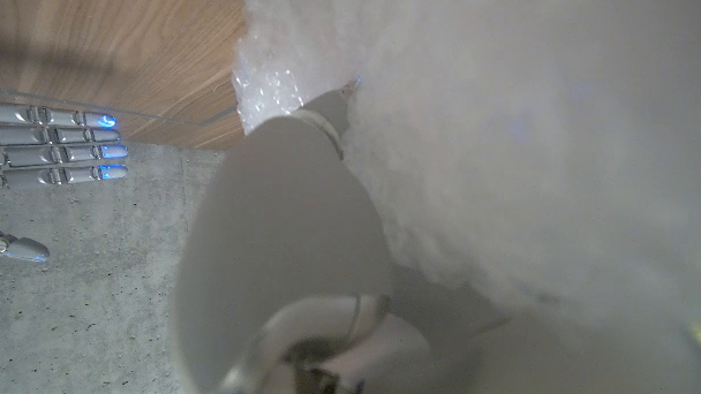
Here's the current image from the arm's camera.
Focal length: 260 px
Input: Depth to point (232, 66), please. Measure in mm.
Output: 376mm
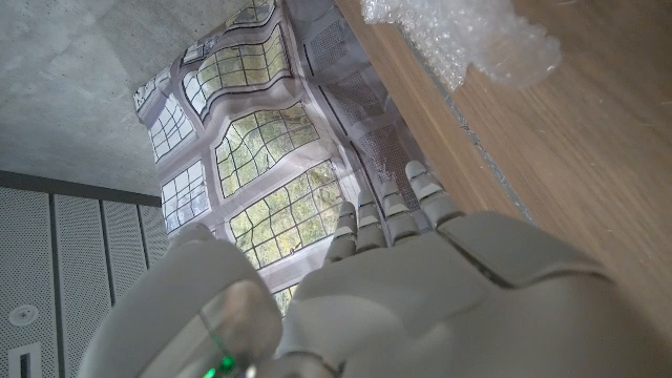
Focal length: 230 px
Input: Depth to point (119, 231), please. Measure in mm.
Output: 1335mm
